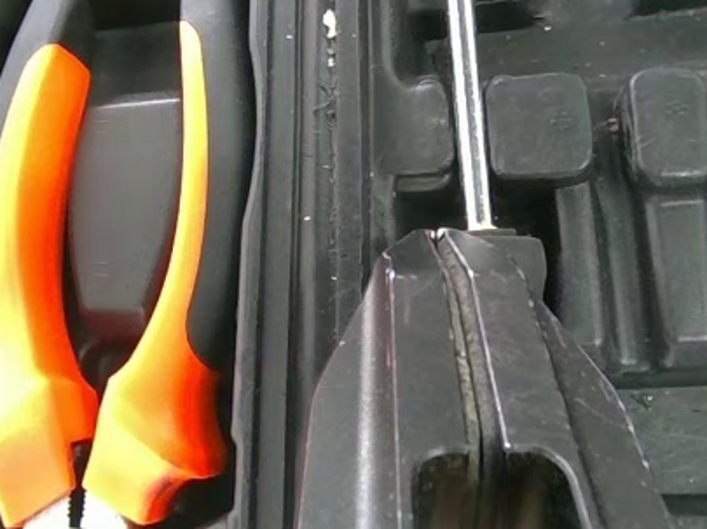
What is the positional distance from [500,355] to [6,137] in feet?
0.353

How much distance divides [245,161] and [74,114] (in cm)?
4.3

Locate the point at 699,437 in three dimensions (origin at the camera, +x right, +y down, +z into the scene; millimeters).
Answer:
(55, 28, 109)

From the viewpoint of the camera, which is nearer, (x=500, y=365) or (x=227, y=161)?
(x=500, y=365)

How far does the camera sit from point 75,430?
0.386 ft

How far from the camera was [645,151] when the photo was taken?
107mm

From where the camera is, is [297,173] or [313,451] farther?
[297,173]

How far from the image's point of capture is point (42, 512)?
0.377ft

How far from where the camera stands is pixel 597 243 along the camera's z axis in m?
0.109

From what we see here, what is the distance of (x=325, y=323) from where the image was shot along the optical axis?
108mm

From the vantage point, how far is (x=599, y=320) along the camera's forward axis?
10.6 centimetres

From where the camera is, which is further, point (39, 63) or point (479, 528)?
point (39, 63)

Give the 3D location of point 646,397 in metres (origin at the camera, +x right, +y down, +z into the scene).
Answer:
(0.048, 0.022, 0.112)

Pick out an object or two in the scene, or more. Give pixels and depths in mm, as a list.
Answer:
- metal shaft (454,7): 125 mm

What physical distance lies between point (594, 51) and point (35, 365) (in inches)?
4.60

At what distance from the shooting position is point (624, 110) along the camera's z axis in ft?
0.364

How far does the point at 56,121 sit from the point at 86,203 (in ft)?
0.059

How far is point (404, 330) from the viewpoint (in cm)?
7.1
